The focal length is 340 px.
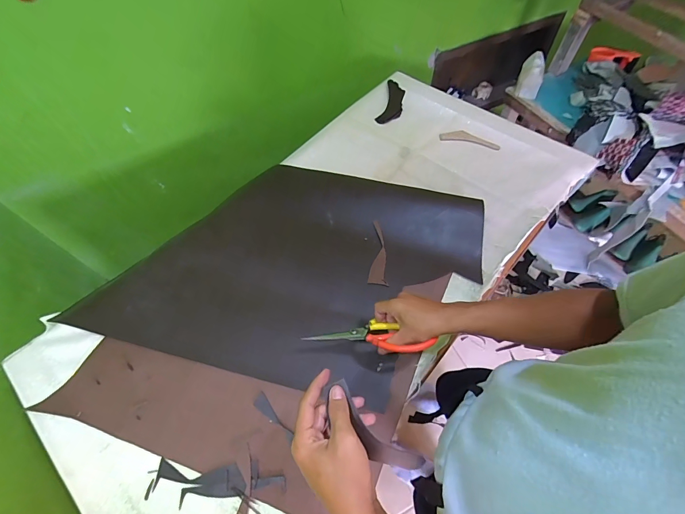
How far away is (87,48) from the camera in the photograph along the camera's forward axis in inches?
35.98

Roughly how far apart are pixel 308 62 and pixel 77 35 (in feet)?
2.640

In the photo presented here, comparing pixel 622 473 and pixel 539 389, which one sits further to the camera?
pixel 539 389

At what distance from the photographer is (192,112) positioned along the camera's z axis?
1201mm

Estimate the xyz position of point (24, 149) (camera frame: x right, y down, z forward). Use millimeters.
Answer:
(-950, -322, 1010)

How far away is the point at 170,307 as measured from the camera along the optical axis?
694mm

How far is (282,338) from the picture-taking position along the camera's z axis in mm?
630

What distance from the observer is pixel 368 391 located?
579 millimetres

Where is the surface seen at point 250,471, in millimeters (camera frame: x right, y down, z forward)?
(-143, 333, 526)

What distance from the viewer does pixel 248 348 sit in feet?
2.019

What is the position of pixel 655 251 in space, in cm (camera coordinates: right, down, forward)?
(109.4, -1.9, 118.0)

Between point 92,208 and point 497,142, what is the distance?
136.3cm

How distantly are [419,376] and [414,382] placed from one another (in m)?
0.018

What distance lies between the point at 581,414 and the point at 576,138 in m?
1.052

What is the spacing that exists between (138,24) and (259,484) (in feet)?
3.906

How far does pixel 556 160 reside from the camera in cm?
84.7

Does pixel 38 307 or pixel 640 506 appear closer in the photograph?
pixel 640 506

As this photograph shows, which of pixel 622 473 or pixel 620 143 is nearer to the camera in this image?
pixel 622 473

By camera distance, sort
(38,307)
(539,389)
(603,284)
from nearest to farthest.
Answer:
1. (539,389)
2. (38,307)
3. (603,284)

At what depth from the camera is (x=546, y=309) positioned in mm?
439

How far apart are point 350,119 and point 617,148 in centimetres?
76.5

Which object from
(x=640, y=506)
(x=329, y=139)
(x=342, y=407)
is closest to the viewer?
(x=640, y=506)

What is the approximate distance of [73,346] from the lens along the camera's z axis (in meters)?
0.642
